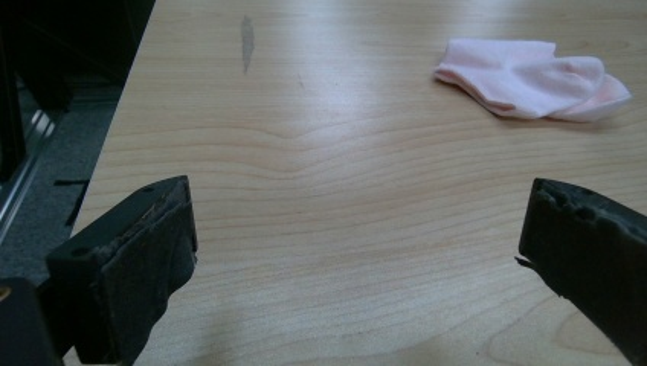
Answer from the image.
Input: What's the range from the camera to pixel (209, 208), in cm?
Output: 13.8 cm
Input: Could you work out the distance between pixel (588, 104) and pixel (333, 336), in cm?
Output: 20.5 cm
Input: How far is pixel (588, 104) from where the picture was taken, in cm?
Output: 19.8 cm
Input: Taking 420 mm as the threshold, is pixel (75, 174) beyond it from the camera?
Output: yep
